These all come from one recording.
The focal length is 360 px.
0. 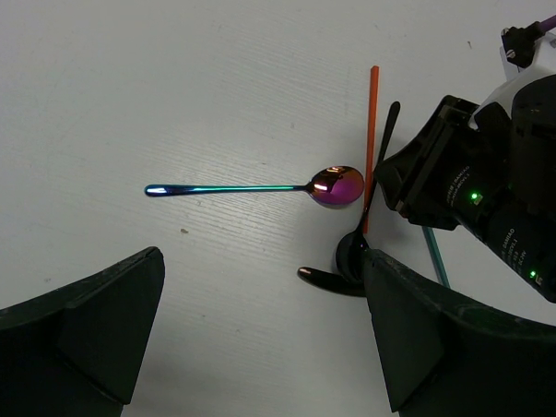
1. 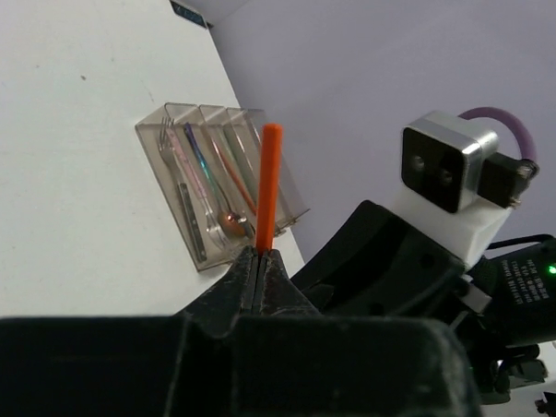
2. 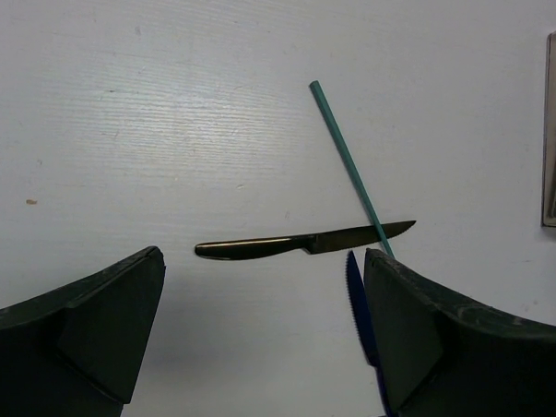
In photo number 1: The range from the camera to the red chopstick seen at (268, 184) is 13.5cm.
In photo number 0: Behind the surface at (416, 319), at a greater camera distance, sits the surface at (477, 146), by 16.1cm.
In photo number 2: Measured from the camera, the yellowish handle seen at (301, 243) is 32.6cm away.
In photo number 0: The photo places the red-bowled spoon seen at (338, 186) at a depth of 35.2cm.
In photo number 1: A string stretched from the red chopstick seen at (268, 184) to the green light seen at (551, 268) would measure 17.6cm.
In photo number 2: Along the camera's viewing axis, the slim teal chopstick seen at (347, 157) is 33.6cm out.
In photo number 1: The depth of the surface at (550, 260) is 20.4cm.
